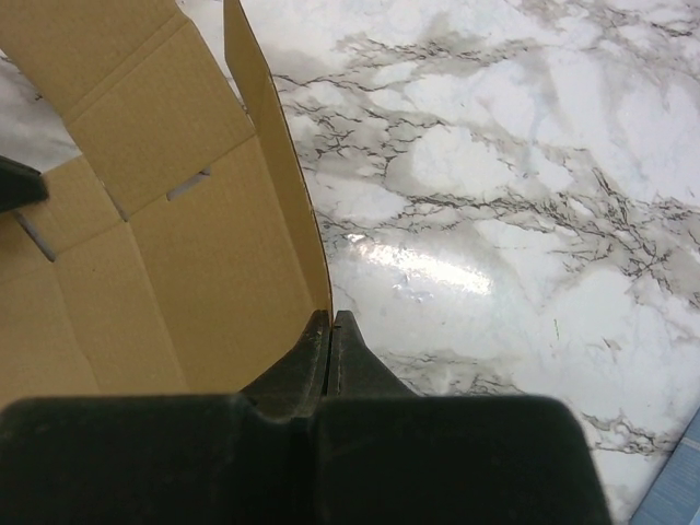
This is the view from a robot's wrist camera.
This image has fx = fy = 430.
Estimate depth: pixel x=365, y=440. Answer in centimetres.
3.2 centimetres.
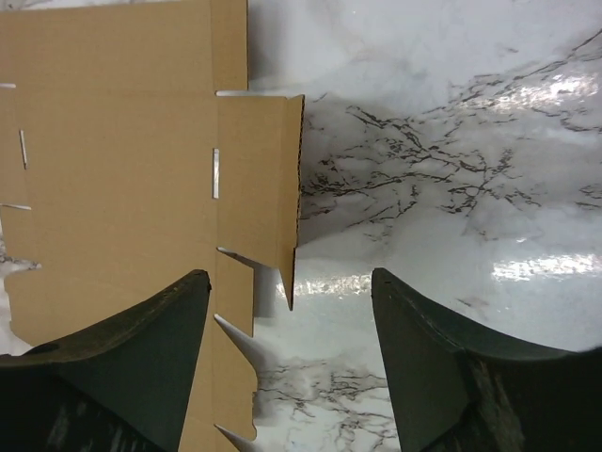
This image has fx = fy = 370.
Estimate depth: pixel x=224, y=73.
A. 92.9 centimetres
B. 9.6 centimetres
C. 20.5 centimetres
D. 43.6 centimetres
C
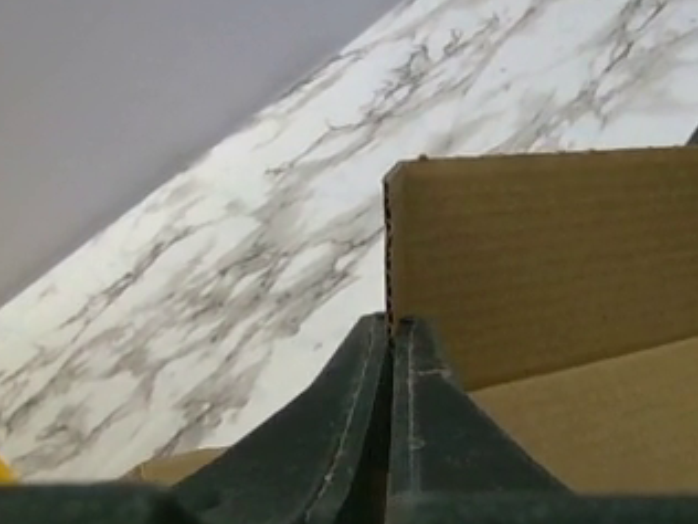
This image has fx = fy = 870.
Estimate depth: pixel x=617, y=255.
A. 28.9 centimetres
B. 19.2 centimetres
B
